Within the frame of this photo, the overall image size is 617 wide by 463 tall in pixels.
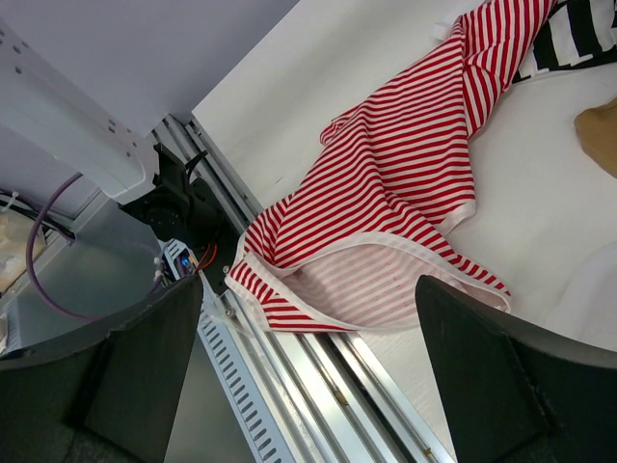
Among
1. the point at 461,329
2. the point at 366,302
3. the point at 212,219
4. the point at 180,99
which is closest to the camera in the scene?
the point at 461,329

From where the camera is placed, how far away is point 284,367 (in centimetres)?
41.5

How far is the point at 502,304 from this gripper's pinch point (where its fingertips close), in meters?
0.25

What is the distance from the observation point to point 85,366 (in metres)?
0.07

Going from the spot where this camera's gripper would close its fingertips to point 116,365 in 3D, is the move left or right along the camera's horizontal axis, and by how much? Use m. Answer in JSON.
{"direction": "left", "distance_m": 0.043}

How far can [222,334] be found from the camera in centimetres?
47.1

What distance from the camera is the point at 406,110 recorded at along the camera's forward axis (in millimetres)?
429

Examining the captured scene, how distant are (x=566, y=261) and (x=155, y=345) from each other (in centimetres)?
34.9

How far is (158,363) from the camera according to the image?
0.354ft

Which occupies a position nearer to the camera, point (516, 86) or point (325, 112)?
point (516, 86)

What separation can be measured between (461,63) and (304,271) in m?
0.29

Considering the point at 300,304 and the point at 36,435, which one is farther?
the point at 300,304

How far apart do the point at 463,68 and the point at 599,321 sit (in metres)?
0.29

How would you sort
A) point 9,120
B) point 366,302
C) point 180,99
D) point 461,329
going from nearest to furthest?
point 461,329, point 9,120, point 366,302, point 180,99

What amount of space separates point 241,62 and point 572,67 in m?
0.51

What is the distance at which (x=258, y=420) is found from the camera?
40.6 cm

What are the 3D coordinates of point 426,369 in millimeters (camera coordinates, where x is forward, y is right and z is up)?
(350, 106, -125)

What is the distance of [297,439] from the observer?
0.38m

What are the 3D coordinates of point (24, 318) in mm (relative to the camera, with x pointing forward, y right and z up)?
(698, -538, -155)

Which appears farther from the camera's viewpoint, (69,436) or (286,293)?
(286,293)

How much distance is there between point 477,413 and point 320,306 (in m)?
0.33

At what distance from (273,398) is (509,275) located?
10.69 inches

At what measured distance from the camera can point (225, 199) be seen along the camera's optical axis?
56.3cm

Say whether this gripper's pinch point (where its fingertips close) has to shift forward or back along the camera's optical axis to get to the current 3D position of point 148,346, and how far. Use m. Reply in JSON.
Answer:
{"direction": "back", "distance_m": 0.047}

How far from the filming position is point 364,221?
40.5 centimetres

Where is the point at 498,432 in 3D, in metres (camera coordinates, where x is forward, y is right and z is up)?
(0.085, 0.043, -0.045)

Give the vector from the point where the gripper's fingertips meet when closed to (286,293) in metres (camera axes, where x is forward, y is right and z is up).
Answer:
(0.263, -0.026, -0.044)
